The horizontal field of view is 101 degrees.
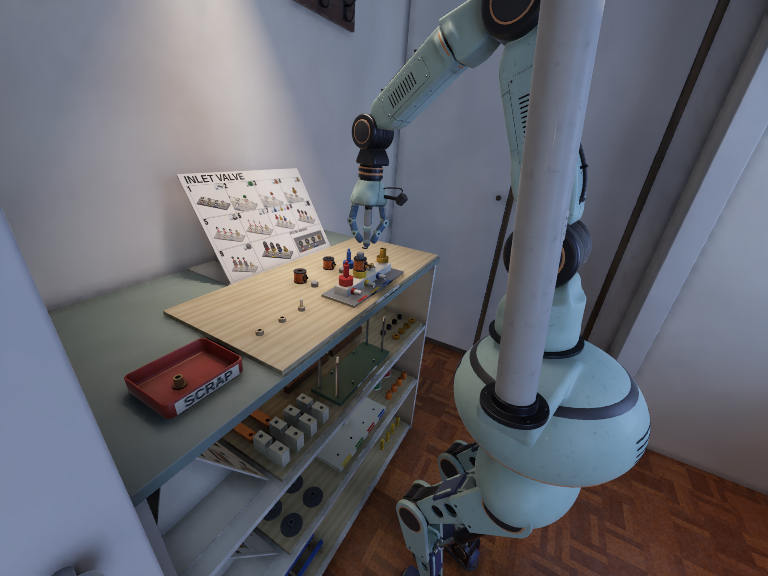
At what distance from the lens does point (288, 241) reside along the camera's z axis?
101.0 centimetres

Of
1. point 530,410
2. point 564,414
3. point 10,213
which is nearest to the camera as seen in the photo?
point 530,410

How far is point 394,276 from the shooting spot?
36.08 inches

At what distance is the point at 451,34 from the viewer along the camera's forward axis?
521 mm

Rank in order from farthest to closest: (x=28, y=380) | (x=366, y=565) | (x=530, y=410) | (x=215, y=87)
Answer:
(x=366, y=565) > (x=215, y=87) > (x=530, y=410) > (x=28, y=380)

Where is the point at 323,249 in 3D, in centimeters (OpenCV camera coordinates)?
(-21.5, -13.7, 111.6)

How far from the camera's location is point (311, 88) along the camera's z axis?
1146 mm

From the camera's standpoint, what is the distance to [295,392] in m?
0.887

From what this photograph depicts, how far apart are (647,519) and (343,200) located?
6.017 ft

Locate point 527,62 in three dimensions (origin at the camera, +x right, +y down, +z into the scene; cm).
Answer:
(21.2, -33.3, 46.5)

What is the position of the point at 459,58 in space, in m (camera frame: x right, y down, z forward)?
(0.127, -0.386, 0.529)

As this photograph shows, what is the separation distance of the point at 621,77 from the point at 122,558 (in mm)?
1851

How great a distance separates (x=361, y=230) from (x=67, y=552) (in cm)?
160.9

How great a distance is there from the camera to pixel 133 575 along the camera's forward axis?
21.3 centimetres

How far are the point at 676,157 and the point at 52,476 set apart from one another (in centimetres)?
185.1

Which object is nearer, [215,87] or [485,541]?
[215,87]

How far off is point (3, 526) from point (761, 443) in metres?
2.182

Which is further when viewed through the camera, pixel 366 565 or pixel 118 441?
pixel 366 565

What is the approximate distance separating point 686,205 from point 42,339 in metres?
1.737

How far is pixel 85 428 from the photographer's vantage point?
0.538 ft

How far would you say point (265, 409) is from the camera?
0.826 metres

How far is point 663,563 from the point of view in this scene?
3.646 feet

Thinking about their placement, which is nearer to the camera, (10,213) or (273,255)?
(10,213)
